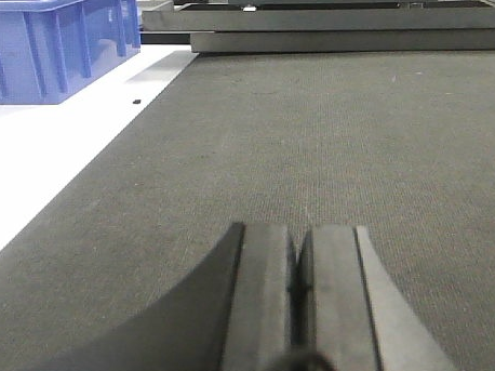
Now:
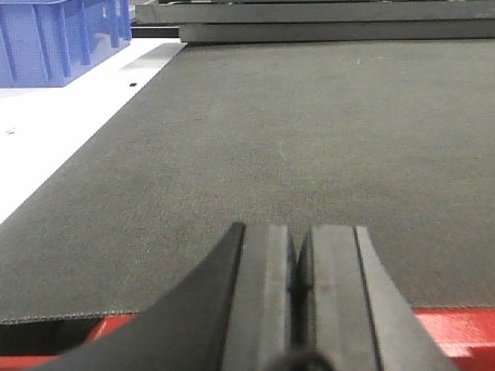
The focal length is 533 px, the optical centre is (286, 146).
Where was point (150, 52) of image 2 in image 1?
[160, 62]
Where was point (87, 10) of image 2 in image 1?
[88, 16]
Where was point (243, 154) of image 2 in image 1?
[257, 209]
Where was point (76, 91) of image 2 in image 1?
[72, 108]
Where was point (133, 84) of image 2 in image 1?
[137, 101]
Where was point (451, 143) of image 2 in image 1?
out of view
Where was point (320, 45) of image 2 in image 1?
[348, 57]
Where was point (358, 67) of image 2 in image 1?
[393, 85]
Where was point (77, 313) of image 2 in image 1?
out of view
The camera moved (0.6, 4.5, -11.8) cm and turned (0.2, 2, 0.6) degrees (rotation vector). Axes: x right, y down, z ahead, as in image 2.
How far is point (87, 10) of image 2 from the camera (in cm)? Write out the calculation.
Same point in image 1: (88, 16)
Lens distortion: small
With the camera's turn undone = (88, 16) rotated by (-0.2, -2, -0.6) degrees = (65, 18)
Disparity in x = 65 − 87 = -22 px
Pixels from centre = 65 − 286 = -221 px
Depth = (focal length × move right − pixels from centre × move ahead) / disparity = (533 × 0.6 − (-221) × (-11.8)) / (-22) = (319.8 − 2607.8) / (-22) = -2288 / (-22) = 104.0 cm
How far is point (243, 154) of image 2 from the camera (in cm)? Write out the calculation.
Same point in image 1: (257, 209)
Lens distortion: small
With the camera's turn undone = (257, 209) rotated by (-0.2, -2, -0.6) degrees = (239, 211)
Disparity in y = 211 − 154 = 57 px
Pixels from centre = 211 − 146 = 65 px
Depth = (focal length × move down − pixels from centre × move ahead) / disparity = (533 × 4.5 − 65 × (-11.8)) / 57 = (2398.5 − (-767)) / 57 = 3165.5 / 57 = 55.5 cm
